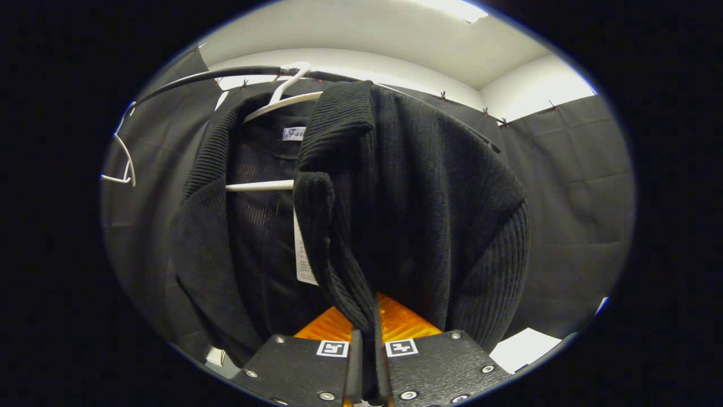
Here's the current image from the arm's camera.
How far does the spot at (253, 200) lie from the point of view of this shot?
It's about 15.8 centimeters away.
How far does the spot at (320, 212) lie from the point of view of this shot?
It's about 8.6 centimeters away.
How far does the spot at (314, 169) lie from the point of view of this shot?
It's about 9.1 centimeters away.
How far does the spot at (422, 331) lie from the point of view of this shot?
It's about 7.1 centimeters away.
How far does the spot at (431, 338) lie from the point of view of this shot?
It's about 5.8 centimeters away.
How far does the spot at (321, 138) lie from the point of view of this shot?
It's about 8.9 centimeters away.
